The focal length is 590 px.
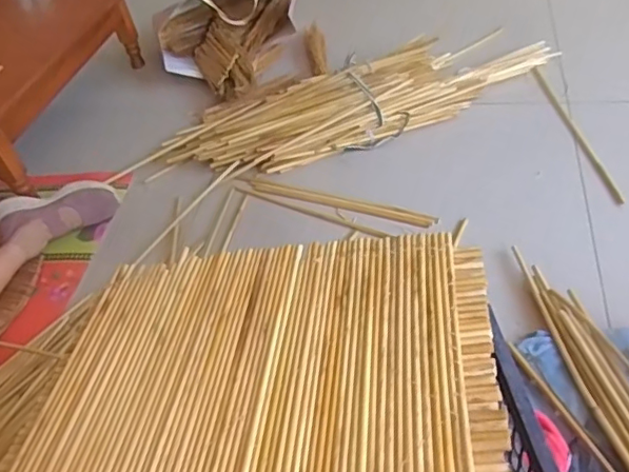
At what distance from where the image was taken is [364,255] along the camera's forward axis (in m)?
0.71

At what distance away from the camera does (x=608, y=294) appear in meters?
0.98

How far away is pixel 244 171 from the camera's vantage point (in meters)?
1.35

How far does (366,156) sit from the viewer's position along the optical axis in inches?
52.51

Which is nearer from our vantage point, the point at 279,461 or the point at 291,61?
the point at 279,461

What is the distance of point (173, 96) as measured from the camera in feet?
6.56

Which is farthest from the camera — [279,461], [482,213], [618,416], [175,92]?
[175,92]

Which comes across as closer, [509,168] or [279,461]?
[279,461]

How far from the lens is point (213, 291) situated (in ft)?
2.35

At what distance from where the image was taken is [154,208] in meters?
1.35

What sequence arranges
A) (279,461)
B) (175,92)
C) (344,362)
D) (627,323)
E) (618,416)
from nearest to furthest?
(279,461), (344,362), (618,416), (627,323), (175,92)

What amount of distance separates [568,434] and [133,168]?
110.1cm

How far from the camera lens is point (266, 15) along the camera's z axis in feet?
5.84

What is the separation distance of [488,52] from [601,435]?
1151mm

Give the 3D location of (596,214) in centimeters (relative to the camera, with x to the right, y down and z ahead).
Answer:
(54.7, -4.2, 112.4)

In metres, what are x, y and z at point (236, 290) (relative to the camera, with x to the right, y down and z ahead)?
(-0.092, 0.064, 0.709)

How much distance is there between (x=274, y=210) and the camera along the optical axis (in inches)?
49.33

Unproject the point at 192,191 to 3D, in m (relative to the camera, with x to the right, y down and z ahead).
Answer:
(-0.276, -0.101, 1.354)

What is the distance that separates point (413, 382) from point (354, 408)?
0.06 metres

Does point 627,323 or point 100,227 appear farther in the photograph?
point 100,227

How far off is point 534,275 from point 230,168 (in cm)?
71.0

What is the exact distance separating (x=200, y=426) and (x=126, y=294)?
0.802 ft

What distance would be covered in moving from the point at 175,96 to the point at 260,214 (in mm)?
930
